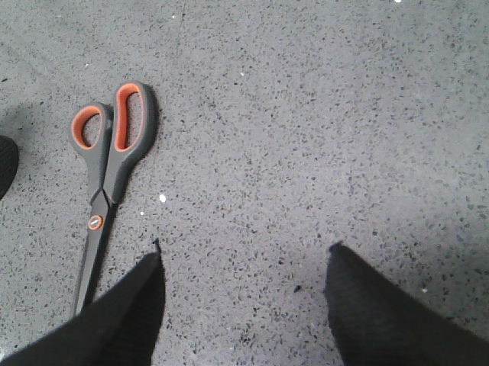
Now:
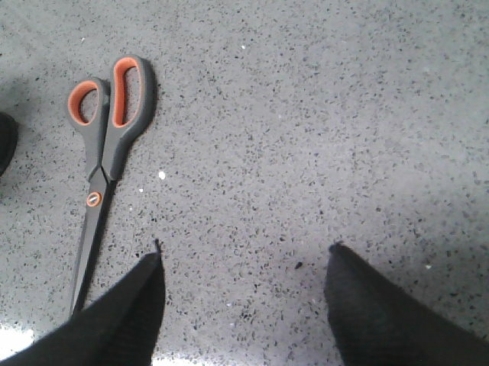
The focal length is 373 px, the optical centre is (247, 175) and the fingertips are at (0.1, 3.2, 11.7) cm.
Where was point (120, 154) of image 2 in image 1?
[121, 177]
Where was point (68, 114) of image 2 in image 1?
[71, 138]
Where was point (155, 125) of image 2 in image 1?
[156, 149]
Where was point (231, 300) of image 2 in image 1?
[230, 323]
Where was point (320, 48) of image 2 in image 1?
[316, 75]
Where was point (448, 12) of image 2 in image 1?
[438, 42]
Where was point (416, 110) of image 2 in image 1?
[410, 136]
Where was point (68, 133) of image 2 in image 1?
[71, 156]
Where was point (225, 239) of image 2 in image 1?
[224, 262]
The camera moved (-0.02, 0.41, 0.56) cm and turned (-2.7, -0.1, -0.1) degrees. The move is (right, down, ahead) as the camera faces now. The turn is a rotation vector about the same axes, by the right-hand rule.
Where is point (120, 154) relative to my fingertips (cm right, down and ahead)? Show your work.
Match in image 1: (121, 177)
Lens distortion: small
Without the rotation = (121, 177) rotated by (2.7, 0.1, 0.1) degrees = (122, 159)
Parallax in y = 159 − 154 = 5 px, too small to triangulate
Estimated depth ≈ 27.4 cm
Right of the camera = (x − centre x) × depth / focal length = (120 − 247) × 27.4 / 373 = -9.3 cm
Down from the camera = (y − centre y) × depth / focal length = (154 − 175) × 27.4 / 373 = -1.5 cm
From the fingertips = (right, down, depth) − fingertips = (-9.3, -1.5, 27.4) − (0.1, 3.2, 11.7) = (-9.4, -4.7, 15.7) cm
Would closing now pinch that exact spot? no
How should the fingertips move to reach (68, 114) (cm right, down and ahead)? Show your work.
Match in image 1: (71, 138)
Lens distortion: small
Without the rotation = (71, 138) rotated by (2.7, 0.1, 0.1) degrees = (71, 120)
Parallax in y = 120 − 114 = 6 px, too small to triangulate
Estimated depth ≈ 30.4 cm
Right of the camera ≈ -14.4 cm
Down from the camera ≈ -4.9 cm
From the fingertips = (right, down, depth) − fingertips = (-14.4, -4.9, 30.4) − (0.1, 3.2, 11.7) = (-14.5, -8.1, 18.7) cm
Would closing now pinch that exact spot? no
